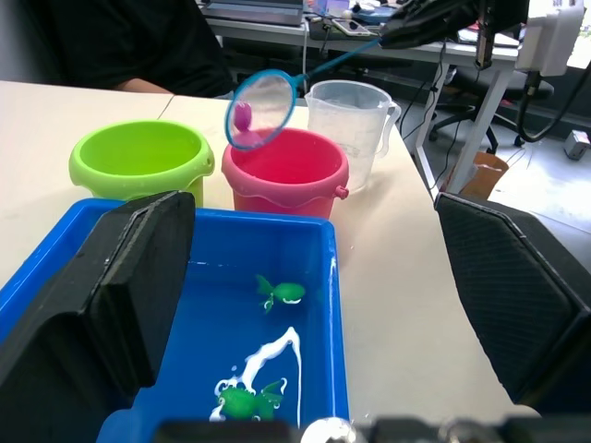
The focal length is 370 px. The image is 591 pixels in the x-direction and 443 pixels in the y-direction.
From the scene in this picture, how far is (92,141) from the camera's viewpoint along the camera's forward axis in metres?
0.322

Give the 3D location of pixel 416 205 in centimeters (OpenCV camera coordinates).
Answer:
(15.0, -1.8, 44.8)

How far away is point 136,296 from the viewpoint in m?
0.061

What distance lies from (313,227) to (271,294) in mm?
67

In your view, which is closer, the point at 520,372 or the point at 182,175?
the point at 520,372

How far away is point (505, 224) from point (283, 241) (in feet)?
0.674

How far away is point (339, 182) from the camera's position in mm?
296

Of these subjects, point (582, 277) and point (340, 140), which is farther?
point (340, 140)

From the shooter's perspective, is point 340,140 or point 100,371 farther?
point 340,140

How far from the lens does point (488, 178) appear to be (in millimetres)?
1395

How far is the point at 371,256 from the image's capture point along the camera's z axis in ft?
1.191

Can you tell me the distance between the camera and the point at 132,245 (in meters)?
0.064

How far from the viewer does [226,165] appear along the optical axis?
300 millimetres

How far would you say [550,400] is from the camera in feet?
0.208

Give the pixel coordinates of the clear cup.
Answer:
[348,115]

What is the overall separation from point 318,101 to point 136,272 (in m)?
0.354

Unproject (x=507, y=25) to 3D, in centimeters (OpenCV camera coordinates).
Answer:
(18.0, -16.6, 30.4)

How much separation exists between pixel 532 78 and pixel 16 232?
1.614 feet
